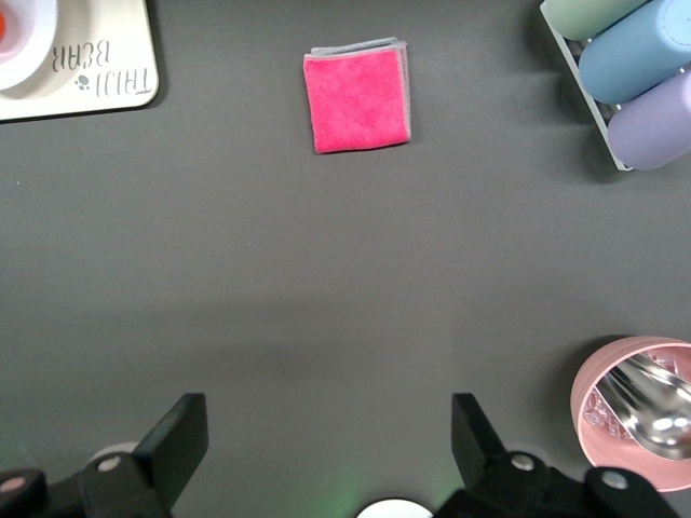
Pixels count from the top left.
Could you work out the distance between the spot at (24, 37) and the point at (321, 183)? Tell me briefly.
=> Looks like 42.8cm.
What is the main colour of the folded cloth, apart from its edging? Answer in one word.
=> Pink
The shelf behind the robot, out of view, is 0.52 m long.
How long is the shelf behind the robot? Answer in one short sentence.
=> The shelf is 0.52 m long.
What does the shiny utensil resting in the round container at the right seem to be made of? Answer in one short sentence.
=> It seems to be made of metal.
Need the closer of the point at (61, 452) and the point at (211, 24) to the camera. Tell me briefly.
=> The point at (211, 24).
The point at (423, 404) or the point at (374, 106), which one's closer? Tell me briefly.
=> The point at (374, 106), by the look of it.
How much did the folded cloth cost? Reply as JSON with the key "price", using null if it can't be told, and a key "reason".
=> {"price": null, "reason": "The photo does not show what the cloth cost."}
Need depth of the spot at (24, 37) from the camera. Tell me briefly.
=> 53.8cm.
